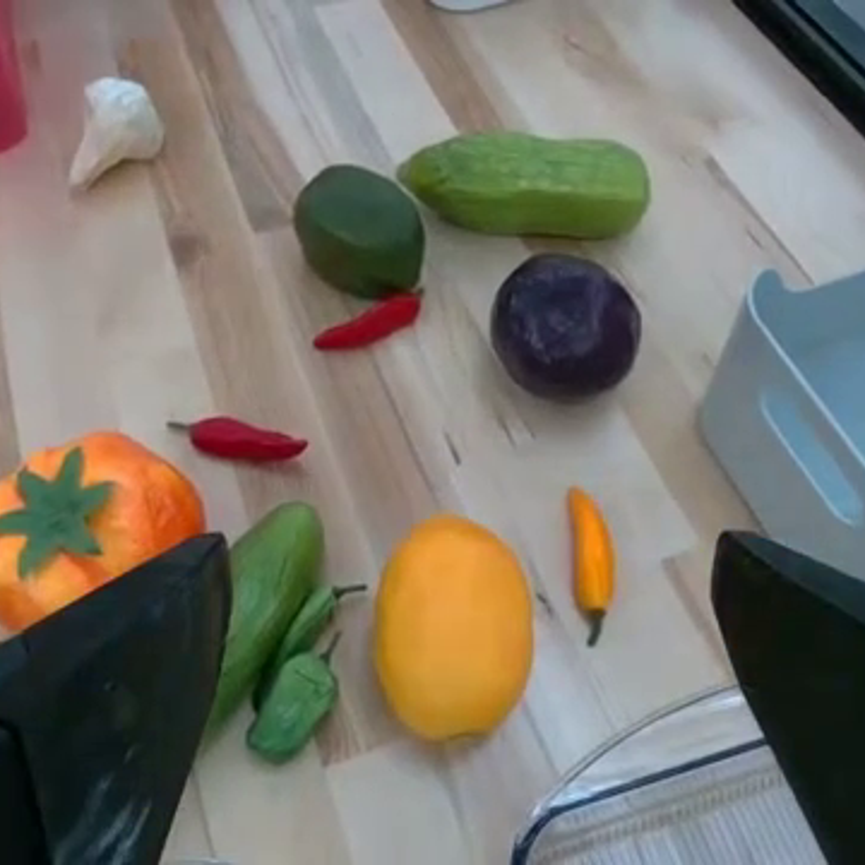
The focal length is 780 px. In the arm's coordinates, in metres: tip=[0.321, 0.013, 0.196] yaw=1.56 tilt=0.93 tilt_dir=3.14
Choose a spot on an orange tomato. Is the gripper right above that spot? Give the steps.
Orange tomato: at (94, 508)
Spot straight below the gripper: (444, 792)
Gap right in the picture ≈ -0.118 m
Gap up in the picture ≈ 0.080 m
Picture right, in the arm's axes = (cos(yaw), sin(yaw)) = (cos(1.56), sin(1.56)) = (0.011, 1.000)
Picture up, in the arm's axes = (-sin(yaw), cos(yaw)) = (-1.000, 0.011)
Move = gap right × picture right + gap up × picture up = -0.118 × (0.011, 1.000) + 0.080 × (-1.000, 0.011) = (-0.081, -0.117) m
New position = tip + move = (0.321, 0.013) + (-0.081, -0.117) = (0.240, -0.104) m
Length of the move = √((-0.081)² + (-0.117)²) = 0.142 m
Lined up (within 0.02 m)? 0.142 ≥ 0.02, so no
